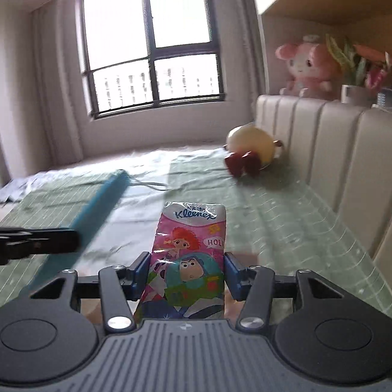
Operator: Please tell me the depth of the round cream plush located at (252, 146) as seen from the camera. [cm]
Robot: 88.6 cm
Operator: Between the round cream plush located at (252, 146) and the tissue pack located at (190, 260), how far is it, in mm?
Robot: 839 mm
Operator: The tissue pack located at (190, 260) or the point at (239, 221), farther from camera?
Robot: The point at (239, 221)
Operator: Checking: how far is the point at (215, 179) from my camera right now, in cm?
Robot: 93.2 cm
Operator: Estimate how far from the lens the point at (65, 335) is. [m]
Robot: 0.044 m
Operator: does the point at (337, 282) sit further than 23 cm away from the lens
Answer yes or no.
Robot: Yes
